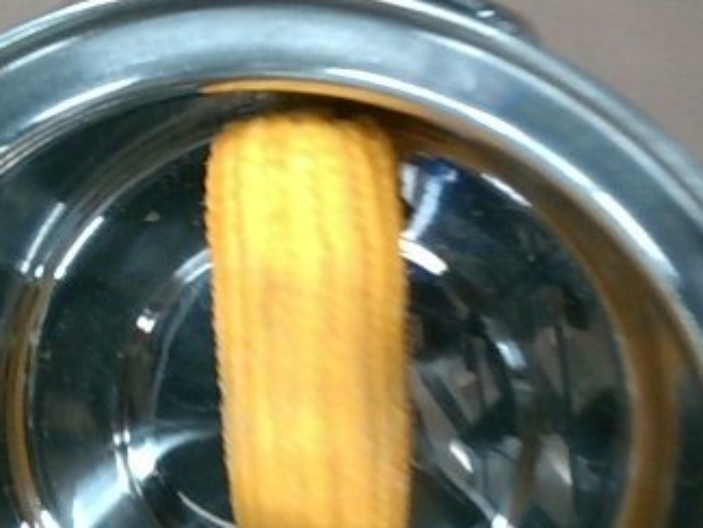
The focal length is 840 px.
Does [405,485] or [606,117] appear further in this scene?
[405,485]

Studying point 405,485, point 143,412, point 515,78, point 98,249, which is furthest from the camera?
point 143,412

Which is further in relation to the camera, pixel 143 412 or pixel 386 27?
pixel 143 412

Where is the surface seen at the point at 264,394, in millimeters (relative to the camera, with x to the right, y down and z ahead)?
(-17, 26, 167)

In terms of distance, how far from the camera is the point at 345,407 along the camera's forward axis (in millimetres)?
167

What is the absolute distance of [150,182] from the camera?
220 millimetres

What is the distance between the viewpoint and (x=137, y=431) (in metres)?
0.255

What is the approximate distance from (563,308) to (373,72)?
0.114 metres

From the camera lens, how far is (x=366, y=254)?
165 mm

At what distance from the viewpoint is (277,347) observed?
165 mm

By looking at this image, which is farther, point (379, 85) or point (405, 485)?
point (405, 485)

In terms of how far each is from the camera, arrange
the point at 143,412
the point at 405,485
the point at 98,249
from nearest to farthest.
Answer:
the point at 405,485, the point at 98,249, the point at 143,412

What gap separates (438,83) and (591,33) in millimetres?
146

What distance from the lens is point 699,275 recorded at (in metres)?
0.158

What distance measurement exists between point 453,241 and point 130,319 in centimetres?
9.7

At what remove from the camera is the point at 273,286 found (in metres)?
0.164

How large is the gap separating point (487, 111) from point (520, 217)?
0.274 ft

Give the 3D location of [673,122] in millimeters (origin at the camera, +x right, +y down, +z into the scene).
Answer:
(107, -47, 278)

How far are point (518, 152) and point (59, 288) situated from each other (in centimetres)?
13.7

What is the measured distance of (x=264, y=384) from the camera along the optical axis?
0.547 ft

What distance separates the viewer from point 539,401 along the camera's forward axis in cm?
25.4

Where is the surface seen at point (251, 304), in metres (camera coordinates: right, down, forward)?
(-0.020, 0.008, 0.165)

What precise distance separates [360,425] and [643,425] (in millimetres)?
95
